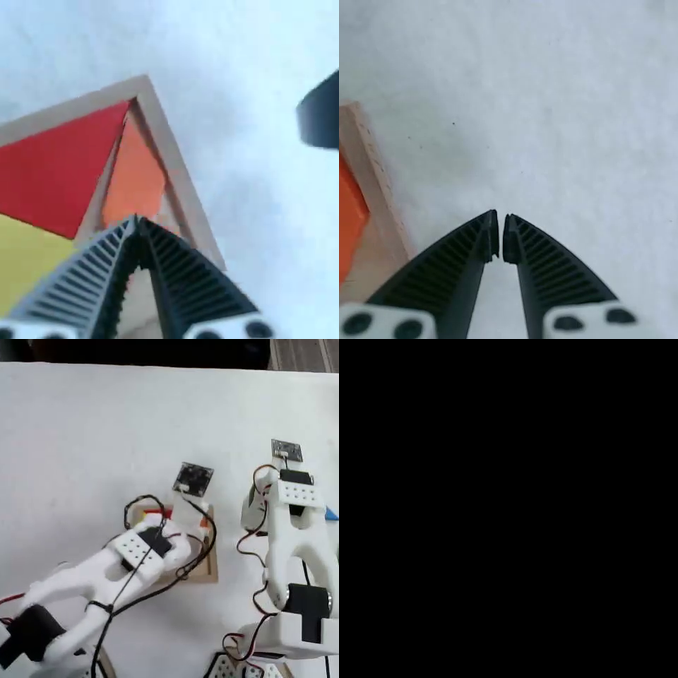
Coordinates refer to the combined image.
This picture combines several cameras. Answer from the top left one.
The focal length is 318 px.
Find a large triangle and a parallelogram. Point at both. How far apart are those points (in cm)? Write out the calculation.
Large triangle: at (36, 169), depth ~ 13.6 cm
Parallelogram: at (136, 181), depth ~ 14.6 cm
Difference in the image plane ~ 4.2 cm
Depth difference = 14.6 - 13.6 = 1.0 cm
Total distance = sqrt(difference in the image plane**2 + depth difference**2) = sqrt(4.2**2 + 1.0**2) = 4.3 cm
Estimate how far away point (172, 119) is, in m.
0.158
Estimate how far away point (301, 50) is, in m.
0.173
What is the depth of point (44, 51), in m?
0.148
